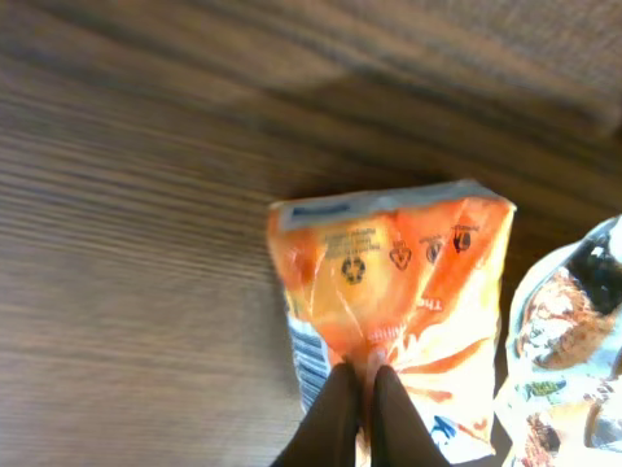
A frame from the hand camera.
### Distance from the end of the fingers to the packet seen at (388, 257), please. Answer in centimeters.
3.2 centimeters

